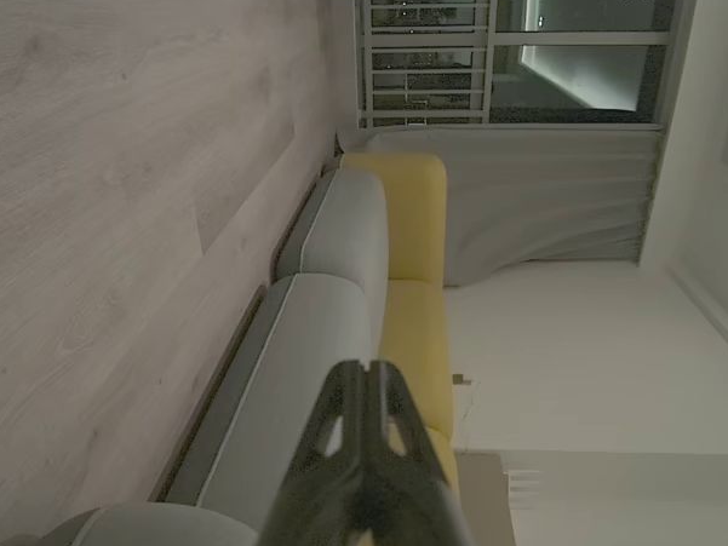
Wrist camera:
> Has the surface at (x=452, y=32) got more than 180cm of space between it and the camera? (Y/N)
Y
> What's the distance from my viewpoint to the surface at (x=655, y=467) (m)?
2.53
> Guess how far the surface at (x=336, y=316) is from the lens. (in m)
1.72
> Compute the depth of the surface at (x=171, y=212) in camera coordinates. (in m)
1.26
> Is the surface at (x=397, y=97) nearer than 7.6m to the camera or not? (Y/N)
Y
